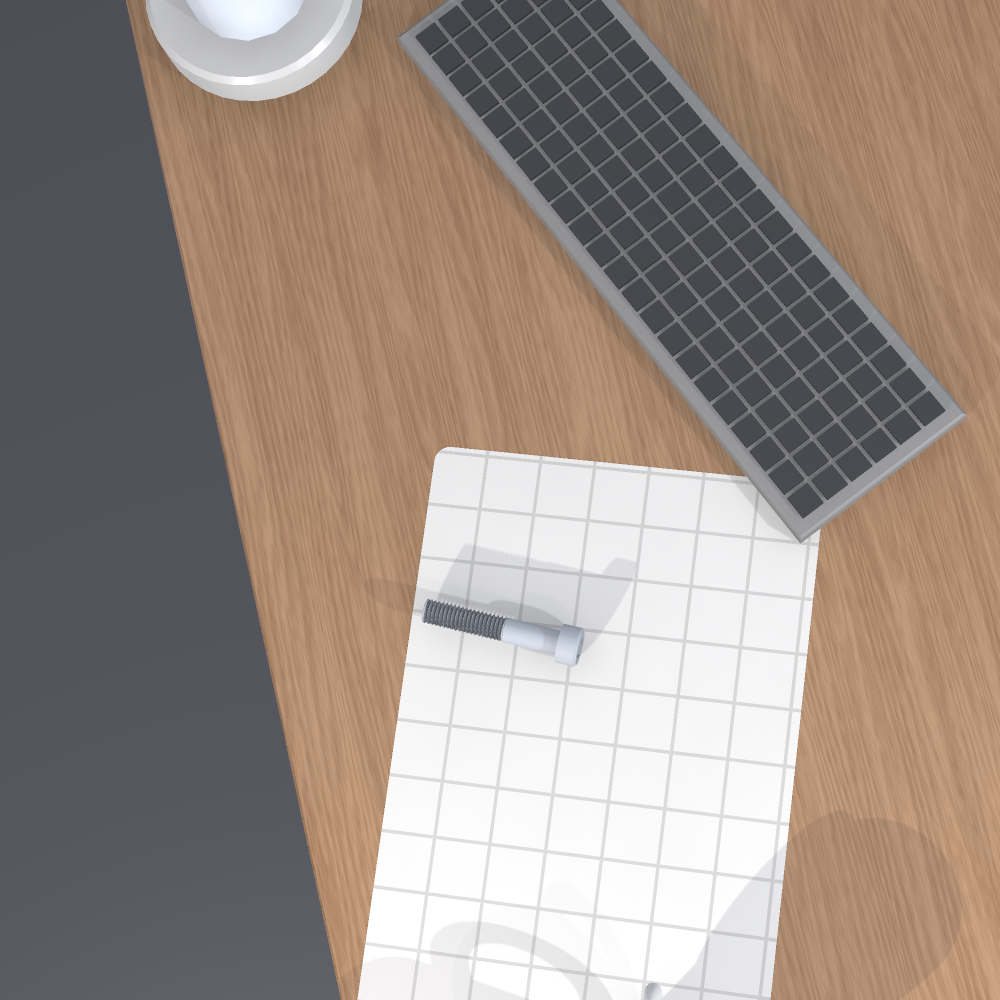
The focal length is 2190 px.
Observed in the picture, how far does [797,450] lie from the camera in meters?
1.369

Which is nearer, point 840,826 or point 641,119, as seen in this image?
point 840,826

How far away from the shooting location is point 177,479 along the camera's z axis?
2.162 m

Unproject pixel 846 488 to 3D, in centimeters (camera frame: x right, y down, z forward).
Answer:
(21.5, -0.7, 136.0)

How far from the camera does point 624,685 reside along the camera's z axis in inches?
53.76

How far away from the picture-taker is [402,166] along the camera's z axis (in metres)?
1.459

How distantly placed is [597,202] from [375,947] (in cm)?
49.4

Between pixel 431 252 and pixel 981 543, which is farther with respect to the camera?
pixel 431 252

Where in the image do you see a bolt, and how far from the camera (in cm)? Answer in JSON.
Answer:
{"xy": [509, 630], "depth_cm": 136.2}

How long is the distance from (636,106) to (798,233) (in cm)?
13.6

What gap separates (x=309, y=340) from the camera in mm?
1441

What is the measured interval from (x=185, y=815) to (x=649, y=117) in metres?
0.948

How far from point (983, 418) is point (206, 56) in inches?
22.05

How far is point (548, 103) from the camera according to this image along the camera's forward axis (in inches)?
56.56

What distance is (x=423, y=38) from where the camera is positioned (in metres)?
1.458

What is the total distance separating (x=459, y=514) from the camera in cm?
140.3

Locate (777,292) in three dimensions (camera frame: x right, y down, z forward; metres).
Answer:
(0.176, -0.131, 1.389)
